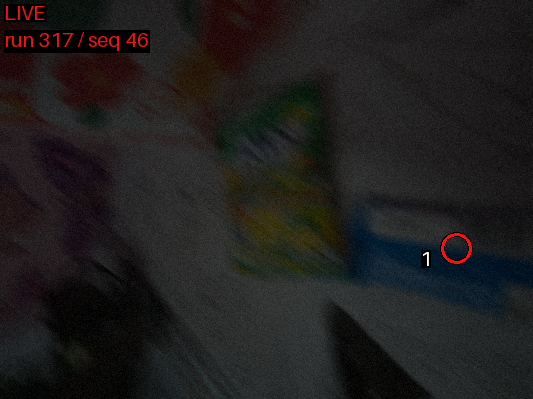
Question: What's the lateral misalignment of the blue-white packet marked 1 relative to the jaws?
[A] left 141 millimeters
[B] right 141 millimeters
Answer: [B] right 141 millimeters

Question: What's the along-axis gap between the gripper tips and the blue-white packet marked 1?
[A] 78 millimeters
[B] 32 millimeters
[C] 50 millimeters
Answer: [C] 50 millimeters

